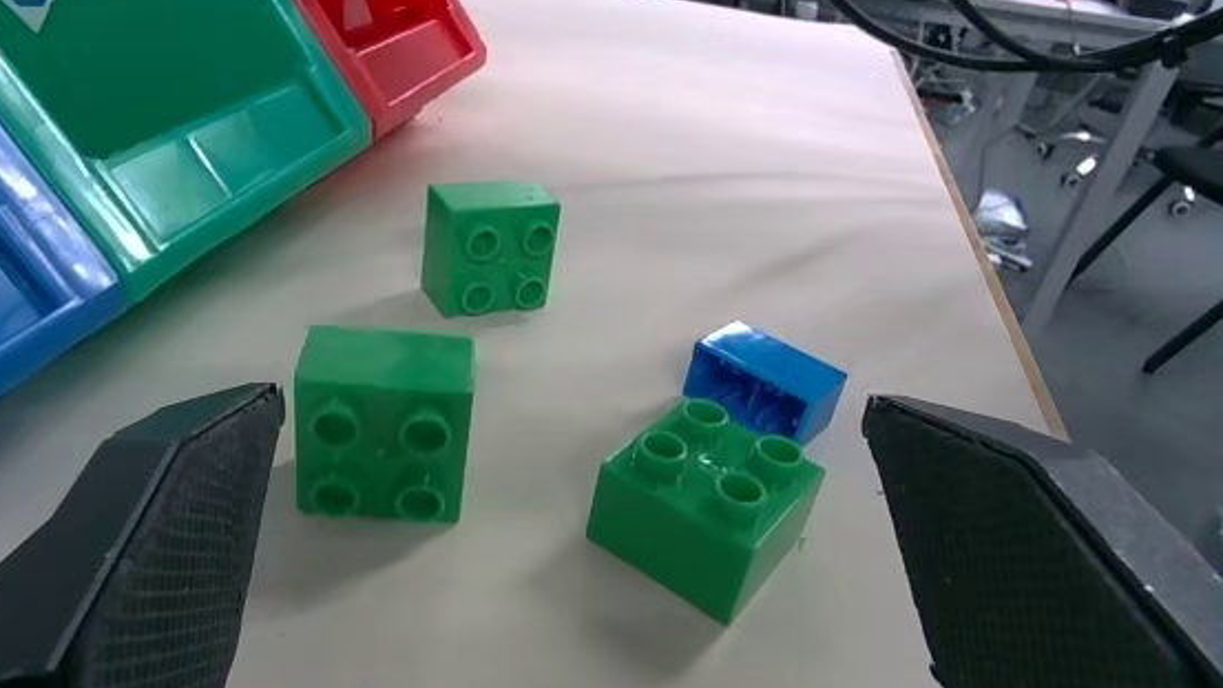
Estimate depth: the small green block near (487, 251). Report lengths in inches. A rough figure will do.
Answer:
The depth is 9 inches.
